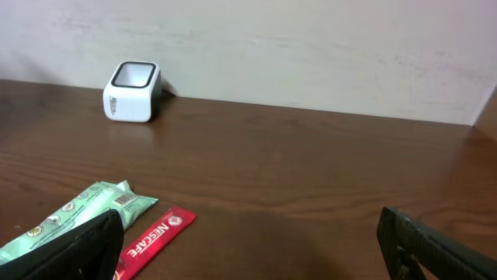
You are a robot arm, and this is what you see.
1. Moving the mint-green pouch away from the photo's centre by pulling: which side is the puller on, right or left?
left
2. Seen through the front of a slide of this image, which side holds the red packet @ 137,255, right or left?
left
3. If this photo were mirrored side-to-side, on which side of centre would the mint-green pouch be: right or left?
right
